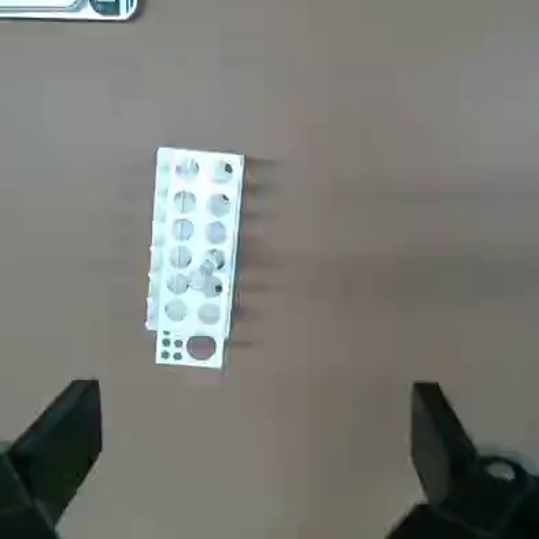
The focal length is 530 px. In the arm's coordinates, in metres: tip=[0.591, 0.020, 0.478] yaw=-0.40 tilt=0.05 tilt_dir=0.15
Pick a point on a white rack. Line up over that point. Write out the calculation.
White rack: pixel (196, 258)
Spot straight below the gripper: (270, 219)
Gap right in the picture: about -0.074 m
Gap up in the picture: about -0.029 m
Picture right, in the arm's axes = (cos(yaw), sin(yaw)) = (cos(-0.40), sin(-0.40)) = (0.921, -0.389)
Picture up, in the arm's axes = (-sin(yaw), cos(yaw)) = (0.389, 0.921)
Move = gap right * picture right + gap up * picture up = -0.074 * (0.921, -0.389) + (-0.029) * (0.389, 0.921) = (-0.079, 0.002) m
New position = tip + move = (0.591, 0.020) + (-0.079, 0.002) = (0.512, 0.022) m
Distance to move = sqrt((-0.079)^2 + 0.002^2) = 0.079 m
Lined up before moving (within 0.02 m)? 0.079 >= 0.02, so no
